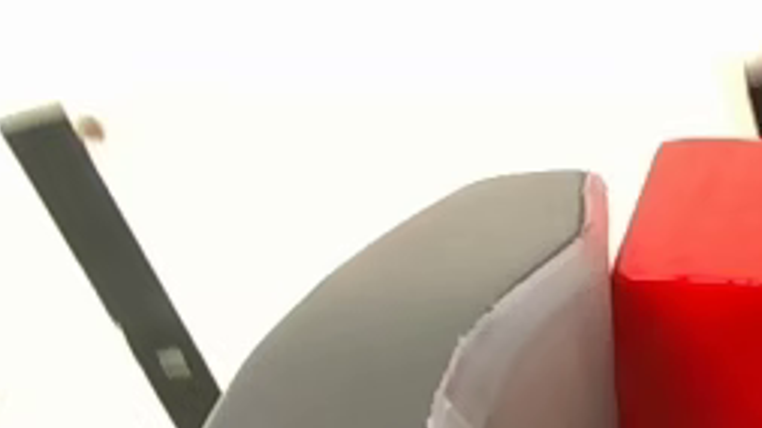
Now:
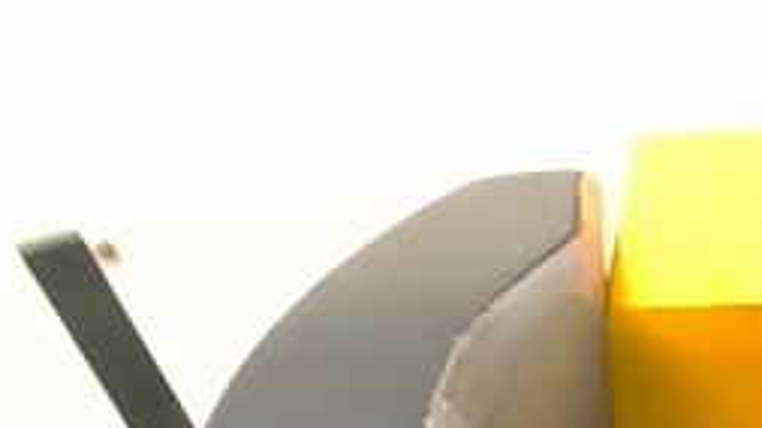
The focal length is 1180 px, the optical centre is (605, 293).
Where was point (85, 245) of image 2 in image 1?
[69, 122]
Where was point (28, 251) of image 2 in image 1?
[9, 128]
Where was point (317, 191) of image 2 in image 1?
[310, 66]
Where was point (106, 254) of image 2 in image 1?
[91, 131]
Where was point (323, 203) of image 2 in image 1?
[315, 78]
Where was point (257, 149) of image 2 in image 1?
[249, 21]
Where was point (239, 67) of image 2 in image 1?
out of view
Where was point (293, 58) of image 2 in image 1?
out of view
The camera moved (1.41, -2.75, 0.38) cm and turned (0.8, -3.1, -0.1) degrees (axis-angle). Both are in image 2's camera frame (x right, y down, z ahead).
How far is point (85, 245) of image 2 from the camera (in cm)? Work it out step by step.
In image 1: (69, 122)
Lens distortion: small
With the camera's turn undone = (69, 122) rotated by (-0.8, 3.1, 0.1) degrees = (145, 142)
Disparity in y = 142 - 245 = -103 px
Pixels from centre = 142 - 293 = -151 px
Depth = (focal length × move down - pixels from centre × move ahead) / disparity = (1180 × (-2.75) - (-151) × 0.38) / (-103) = (-3245 - (-57.38)) / (-103) = -3187.62 / (-103) = 30.9 cm
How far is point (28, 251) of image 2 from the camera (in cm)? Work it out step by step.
In image 1: (9, 128)
Lens distortion: small
With the camera's turn undone = (9, 128) rotated by (-0.8, 3.1, 0.1) degrees = (88, 148)
Disparity in y = 148 - 251 = -103 px
Pixels from centre = 148 - 293 = -145 px
Depth = (focal length × move down - pixels from centre × move ahead) / disparity = (1180 × (-2.75) - (-145) × 0.38) / (-103) = (-3245 - (-55.1)) / (-103) = -3189.9 / (-103) = 31.0 cm
